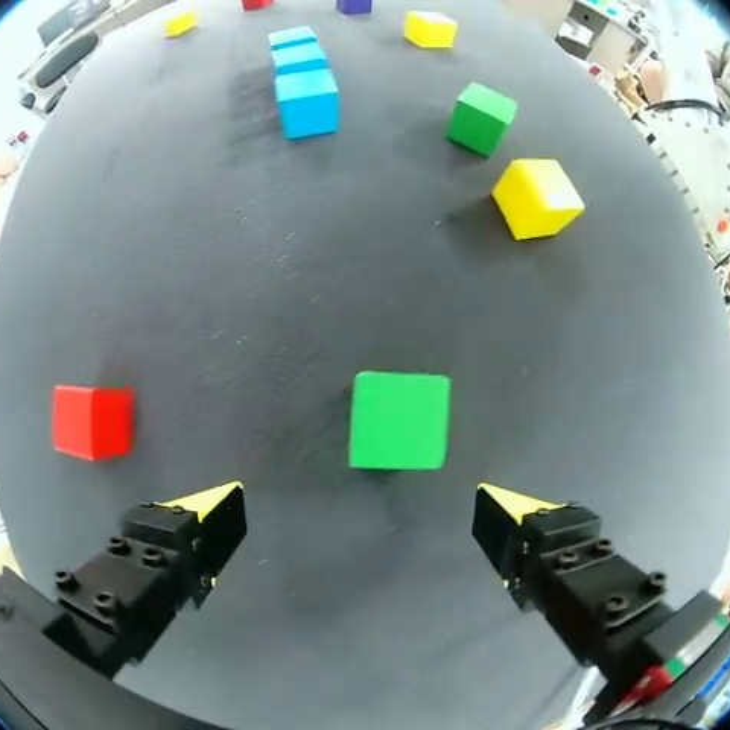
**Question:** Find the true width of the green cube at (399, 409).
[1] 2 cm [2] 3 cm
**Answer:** 2

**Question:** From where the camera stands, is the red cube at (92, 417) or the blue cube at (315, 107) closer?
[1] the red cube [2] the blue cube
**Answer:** 1

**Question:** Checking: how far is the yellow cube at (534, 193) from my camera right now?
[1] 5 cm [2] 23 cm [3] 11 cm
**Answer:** 3

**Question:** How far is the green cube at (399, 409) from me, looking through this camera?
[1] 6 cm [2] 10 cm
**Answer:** 2

